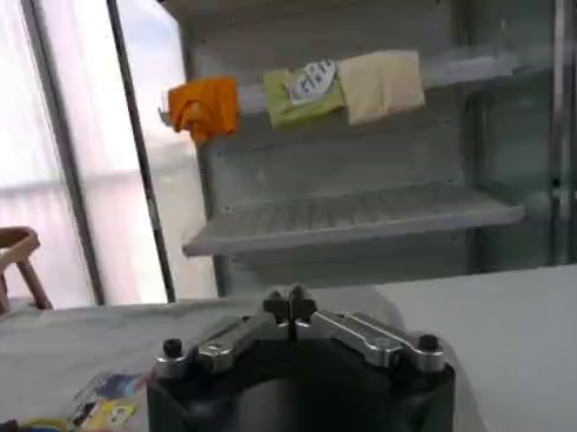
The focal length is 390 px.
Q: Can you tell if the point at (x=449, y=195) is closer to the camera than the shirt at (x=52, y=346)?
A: No
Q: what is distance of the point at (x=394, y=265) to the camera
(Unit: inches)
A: Around 55 inches
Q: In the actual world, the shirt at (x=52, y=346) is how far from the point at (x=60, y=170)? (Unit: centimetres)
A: Around 154 centimetres
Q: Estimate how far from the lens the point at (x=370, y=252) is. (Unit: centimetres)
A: Around 140 centimetres
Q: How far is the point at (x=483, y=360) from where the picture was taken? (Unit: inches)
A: Around 13 inches
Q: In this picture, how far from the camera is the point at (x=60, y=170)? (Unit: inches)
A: Around 69 inches
